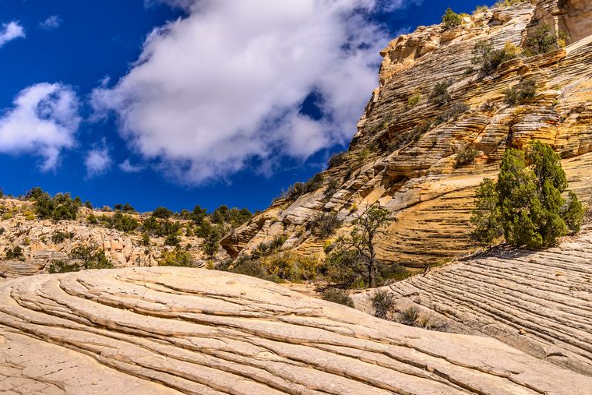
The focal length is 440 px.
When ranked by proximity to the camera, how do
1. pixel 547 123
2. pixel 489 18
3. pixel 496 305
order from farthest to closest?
pixel 489 18 > pixel 547 123 > pixel 496 305

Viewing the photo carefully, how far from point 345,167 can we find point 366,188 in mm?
8948

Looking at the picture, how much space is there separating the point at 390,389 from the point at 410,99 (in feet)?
144

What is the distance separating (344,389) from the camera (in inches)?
269

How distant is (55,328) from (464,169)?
27.1 meters

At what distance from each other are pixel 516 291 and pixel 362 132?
126ft

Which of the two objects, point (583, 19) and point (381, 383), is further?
point (583, 19)

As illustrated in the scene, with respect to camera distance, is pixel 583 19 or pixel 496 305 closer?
pixel 496 305

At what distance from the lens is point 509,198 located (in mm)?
18980

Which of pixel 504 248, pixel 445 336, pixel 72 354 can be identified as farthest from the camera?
pixel 504 248

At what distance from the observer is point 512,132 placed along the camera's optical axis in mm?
29253

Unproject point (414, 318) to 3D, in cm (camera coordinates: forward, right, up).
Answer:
(1546, 409, -416)

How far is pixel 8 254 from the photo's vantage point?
4191cm

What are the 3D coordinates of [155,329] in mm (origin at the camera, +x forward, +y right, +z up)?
(8418, -2631, -2457)

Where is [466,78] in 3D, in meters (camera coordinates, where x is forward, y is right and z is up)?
(44.08, 17.29, 12.12)

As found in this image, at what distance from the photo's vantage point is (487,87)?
124 feet

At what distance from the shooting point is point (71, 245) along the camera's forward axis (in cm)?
4571

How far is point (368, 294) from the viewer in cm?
2067

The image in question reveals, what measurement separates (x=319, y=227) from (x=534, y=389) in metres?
27.6

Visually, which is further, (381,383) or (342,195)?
(342,195)

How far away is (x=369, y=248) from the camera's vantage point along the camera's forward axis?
26059 mm

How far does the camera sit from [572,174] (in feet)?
78.7

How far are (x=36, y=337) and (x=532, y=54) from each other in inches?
1817
